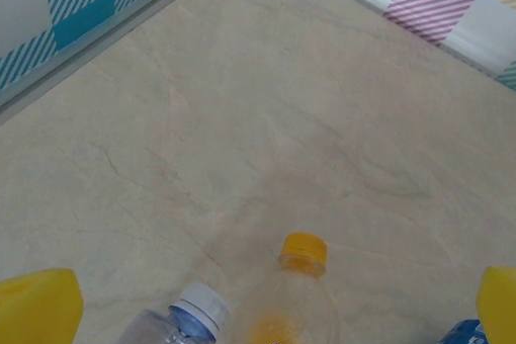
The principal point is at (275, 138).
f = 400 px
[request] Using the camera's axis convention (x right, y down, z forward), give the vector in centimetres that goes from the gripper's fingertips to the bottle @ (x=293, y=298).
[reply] (1.1, 6.6, 15.8)
